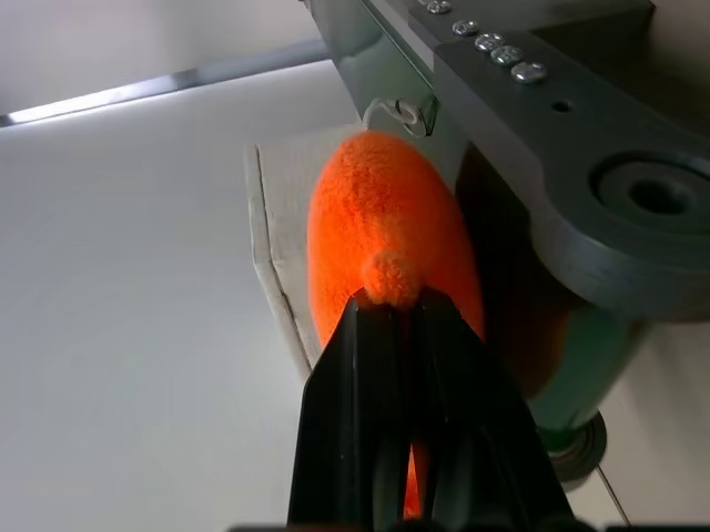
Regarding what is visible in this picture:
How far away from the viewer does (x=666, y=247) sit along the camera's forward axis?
0.201ft

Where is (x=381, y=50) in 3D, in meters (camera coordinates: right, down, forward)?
(0.012, -0.099, 0.197)

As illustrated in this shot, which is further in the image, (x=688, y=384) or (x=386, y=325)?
(x=688, y=384)

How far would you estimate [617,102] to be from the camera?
8.4 centimetres

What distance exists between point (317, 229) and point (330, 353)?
5.2 centimetres

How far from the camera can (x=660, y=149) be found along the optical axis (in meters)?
0.072

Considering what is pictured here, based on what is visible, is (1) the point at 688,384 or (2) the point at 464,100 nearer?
(2) the point at 464,100

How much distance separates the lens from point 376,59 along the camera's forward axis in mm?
215

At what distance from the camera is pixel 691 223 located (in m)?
0.063

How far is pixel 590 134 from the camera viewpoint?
0.079m

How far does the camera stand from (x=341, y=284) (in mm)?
104

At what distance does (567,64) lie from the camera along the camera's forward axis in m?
0.098

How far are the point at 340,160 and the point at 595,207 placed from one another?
7.0 cm

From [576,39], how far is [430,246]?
0.089 m

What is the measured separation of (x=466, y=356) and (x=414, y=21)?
0.119 metres

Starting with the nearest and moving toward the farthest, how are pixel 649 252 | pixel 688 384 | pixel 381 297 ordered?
pixel 649 252
pixel 381 297
pixel 688 384

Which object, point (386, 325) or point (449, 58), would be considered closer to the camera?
point (386, 325)

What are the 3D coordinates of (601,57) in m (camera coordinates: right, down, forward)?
(0.077, -0.066, 0.136)

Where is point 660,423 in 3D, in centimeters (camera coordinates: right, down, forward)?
(12.3, 6.3, 17.5)

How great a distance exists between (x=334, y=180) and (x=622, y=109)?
0.067 metres

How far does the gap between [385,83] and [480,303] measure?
0.137 meters

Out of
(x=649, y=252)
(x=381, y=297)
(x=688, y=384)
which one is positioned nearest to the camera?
(x=649, y=252)

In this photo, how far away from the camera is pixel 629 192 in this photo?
0.226ft
